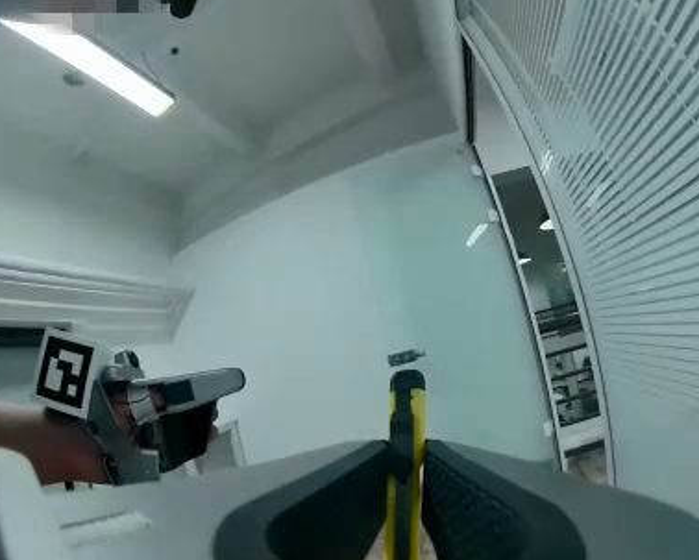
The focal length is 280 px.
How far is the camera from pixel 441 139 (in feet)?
5.986

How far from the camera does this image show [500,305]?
58.08 inches

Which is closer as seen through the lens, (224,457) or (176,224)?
(224,457)

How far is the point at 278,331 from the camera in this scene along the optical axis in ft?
6.963

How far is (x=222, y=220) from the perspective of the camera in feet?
8.794

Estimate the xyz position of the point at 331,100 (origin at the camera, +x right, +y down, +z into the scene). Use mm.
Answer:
(-213, -1660, 2429)

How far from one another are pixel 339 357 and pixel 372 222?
0.950 meters

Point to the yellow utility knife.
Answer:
(402, 529)

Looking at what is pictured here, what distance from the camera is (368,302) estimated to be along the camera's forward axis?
72.11 inches

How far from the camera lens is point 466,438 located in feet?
4.653

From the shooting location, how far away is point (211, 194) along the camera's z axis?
2.848 metres

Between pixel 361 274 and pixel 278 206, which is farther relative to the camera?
pixel 278 206

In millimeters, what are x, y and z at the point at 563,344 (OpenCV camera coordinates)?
(1509, 448, 1590)

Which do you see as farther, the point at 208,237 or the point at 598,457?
the point at 208,237

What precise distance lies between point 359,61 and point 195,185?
2.140 metres

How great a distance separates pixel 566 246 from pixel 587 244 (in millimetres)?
104

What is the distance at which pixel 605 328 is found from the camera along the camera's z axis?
0.529m

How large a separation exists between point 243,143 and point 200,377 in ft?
9.198
